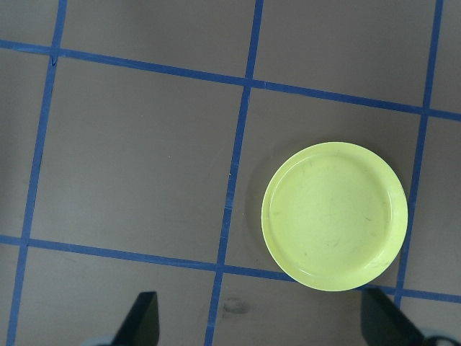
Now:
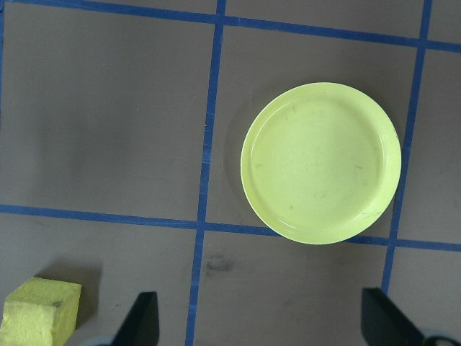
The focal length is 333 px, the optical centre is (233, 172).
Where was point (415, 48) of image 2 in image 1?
[419, 115]
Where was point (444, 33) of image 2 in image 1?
[445, 103]
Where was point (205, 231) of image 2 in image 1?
[224, 274]
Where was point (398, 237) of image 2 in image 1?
[404, 287]
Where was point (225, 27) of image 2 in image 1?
[252, 89]
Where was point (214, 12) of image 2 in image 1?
[243, 76]
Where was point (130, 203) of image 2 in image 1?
[155, 243]
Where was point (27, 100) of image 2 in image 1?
[68, 144]
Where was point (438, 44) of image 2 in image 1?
[439, 112]
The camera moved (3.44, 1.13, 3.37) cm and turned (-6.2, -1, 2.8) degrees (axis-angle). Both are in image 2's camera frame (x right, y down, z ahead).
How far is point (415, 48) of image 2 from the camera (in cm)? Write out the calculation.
Match in image 1: (419, 115)
Lens distortion: small
Without the rotation = (419, 115) rotated by (6.2, 1, -2.8) degrees = (428, 67)
Shift in y = 67 - 48 = 19 px
Pixels from centre = 67 - 172 = -105 px
Depth = (focal length * move down - pixels from centre * move ahead) / shift = (333 * 1.13 - (-105) * 3.37) / 19 = (376.29 - (-353.85)) / 19 = 730.14 / 19 = 38.4 cm
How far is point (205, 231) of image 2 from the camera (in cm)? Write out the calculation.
Match in image 1: (224, 274)
Lens distortion: small
Without the rotation = (224, 274) rotated by (6.2, 1, -2.8) degrees = (234, 236)
Shift in x = 234 - 205 = 29 px
Pixels from centre = 234 - 233 = 1 px
Depth = (focal length * move right - pixels from centre * move ahead) / shift = (333 * 3.44 - 1 * 3.37) / 29 = (1145.52 - 3.37) / 29 = 1142.15 / 29 = 39.4 cm
